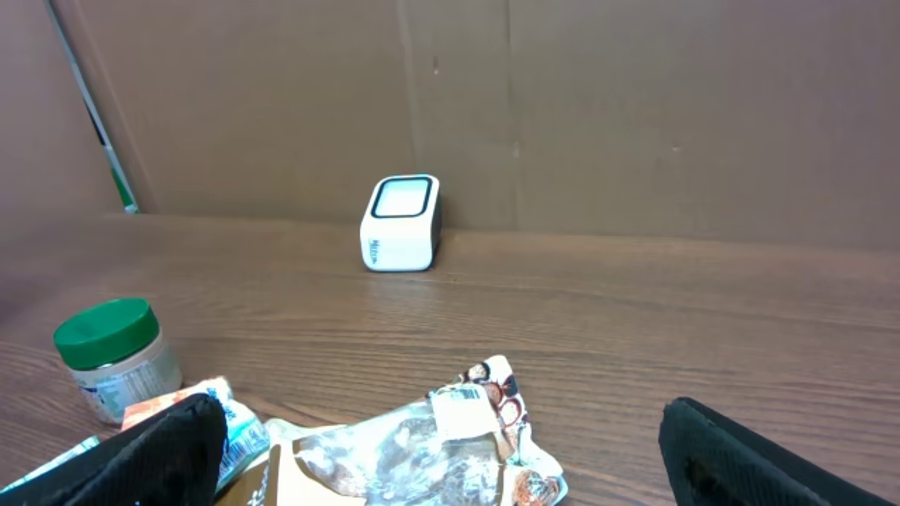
How far is the green-lidded jar from the end of the gripper fingers? Answer in millimeters. Just the number.
Answer:
356
